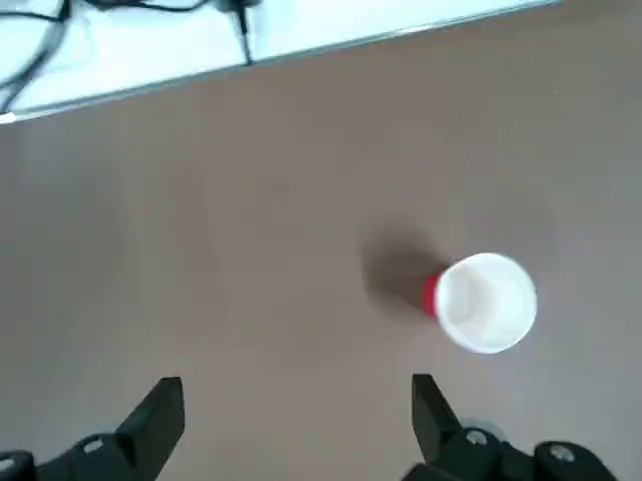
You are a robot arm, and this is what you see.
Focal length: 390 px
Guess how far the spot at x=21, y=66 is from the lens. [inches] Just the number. 15.3
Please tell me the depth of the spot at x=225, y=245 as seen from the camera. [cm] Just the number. 37.4
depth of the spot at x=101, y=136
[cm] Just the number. 38.2
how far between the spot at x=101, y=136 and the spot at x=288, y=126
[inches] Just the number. 7.3
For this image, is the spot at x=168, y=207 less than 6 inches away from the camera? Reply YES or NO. NO
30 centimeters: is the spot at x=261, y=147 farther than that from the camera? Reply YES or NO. YES
